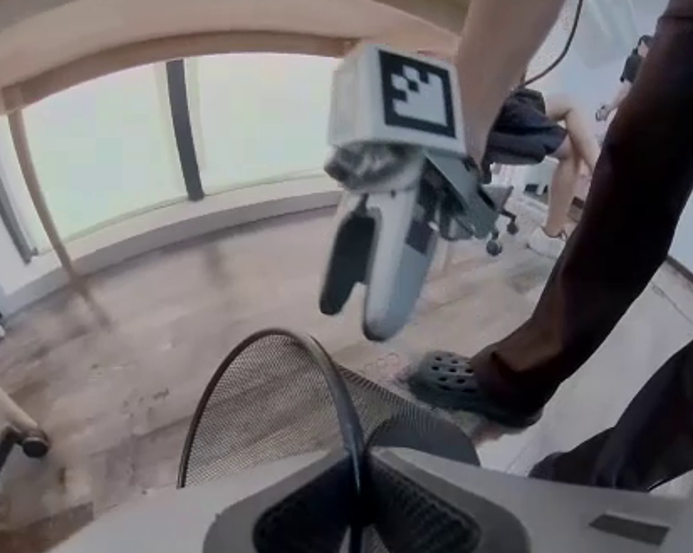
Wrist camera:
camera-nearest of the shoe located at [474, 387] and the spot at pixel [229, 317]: shoe located at [474, 387]
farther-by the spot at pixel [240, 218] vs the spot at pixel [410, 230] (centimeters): 91
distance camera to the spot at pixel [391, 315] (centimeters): 16
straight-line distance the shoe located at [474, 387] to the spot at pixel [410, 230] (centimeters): 36
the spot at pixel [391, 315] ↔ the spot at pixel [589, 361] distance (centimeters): 77
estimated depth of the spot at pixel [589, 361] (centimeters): 51
